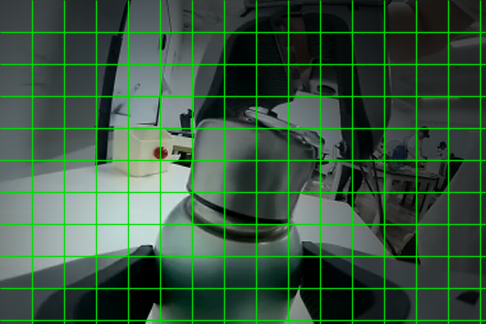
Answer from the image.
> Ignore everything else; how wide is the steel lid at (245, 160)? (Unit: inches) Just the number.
2.0
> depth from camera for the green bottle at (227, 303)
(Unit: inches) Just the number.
2.9
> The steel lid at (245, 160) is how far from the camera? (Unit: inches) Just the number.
2.9
